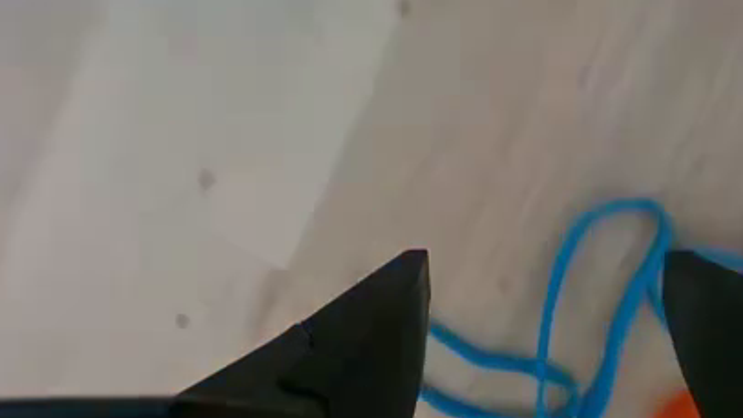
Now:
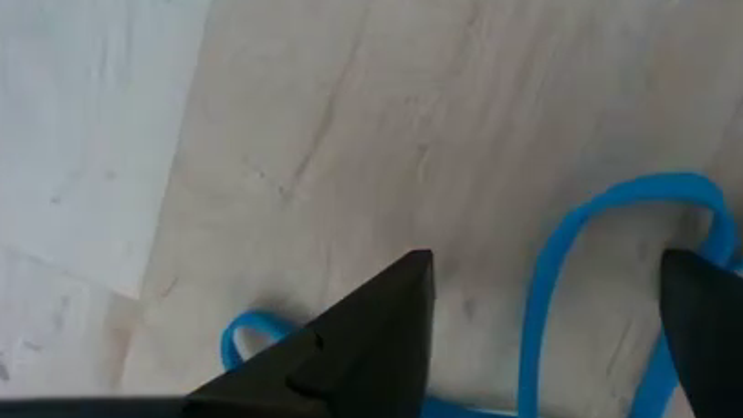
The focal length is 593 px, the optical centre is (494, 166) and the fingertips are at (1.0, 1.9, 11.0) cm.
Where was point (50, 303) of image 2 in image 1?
[226, 273]
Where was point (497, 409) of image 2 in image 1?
[522, 356]
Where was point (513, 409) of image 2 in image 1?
[530, 359]
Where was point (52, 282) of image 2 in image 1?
[231, 257]
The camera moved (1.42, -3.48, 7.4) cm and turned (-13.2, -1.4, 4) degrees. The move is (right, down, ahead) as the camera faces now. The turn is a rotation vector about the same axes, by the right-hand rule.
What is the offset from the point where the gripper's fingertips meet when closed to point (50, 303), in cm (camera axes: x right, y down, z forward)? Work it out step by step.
Same point in image 1: (226, 273)
Lens distortion: small
With the camera's turn undone = (226, 273) rotated by (13.2, 1.4, -4) degrees = (251, 152)
Shift in x = 251 − 50 = 201 px
Pixels from centre = 251 − 494 = -243 px
Depth = (focal length × move right − pixels from centre × move ahead) / shift = (593 × 1.42 − (-243) × 7.4) / 201 = (842.06 − (-1798.2)) / 201 = 2640.26 / 201 = 13.1 cm
Right of the camera = (x − centre x) × depth / focal length = (50 − 494) × 13.1 / 593 = -9.8 cm
Down from the camera = (y − centre y) × depth / focal length = (303 − 166) × 13.1 / 593 = 3.0 cm
Offset = (right, down, depth) − fingertips = (-9.8, 3.0, 13.1) − (1.0, 1.9, 11.0) = (-10.8, 1.1, 2.1) cm
Would closing now pinch that exact spot? no
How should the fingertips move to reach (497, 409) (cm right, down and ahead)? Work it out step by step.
Same point in image 1: (522, 356)
Lens distortion: small
With the camera's turn undone = (522, 356) rotated by (13.2, 1.4, -4) degrees = (543, 211)
Shift in y = 211 − 409 = -198 px
Pixels from centre = 211 − 166 = 45 px
Depth = (focal length × move down − pixels from centre × move ahead) / shift = (593 × (-3.48) − 45 × 7.4) / (-198) = (-2063.64 − 333) / (-198) = -2396.64 / (-198) = 12.1 cm
Right of the camera = (x − centre x) × depth / focal length = (497 − 494) × 12.1 / 593 = 0.1 cm
Down from the camera = (y − centre y) × depth / focal length = (409 − 166) × 12.1 / 593 = 5.0 cm
Offset = (right, down, depth) − fingertips = (0.1, 5.0, 12.1) − (1.0, 1.9, 11.0) = (-0.9, 3.1, 1.1) cm
Would closing now pinch that exact spot? no
